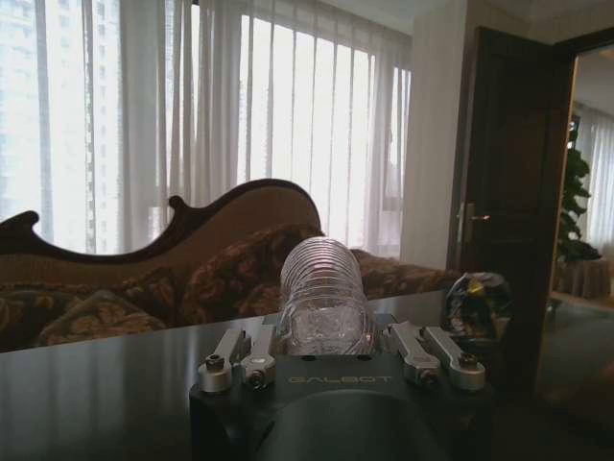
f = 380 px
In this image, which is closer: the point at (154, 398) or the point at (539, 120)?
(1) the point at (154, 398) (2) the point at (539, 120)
1
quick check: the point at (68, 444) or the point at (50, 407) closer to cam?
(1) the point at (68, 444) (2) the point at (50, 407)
1
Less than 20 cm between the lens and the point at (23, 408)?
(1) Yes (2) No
2
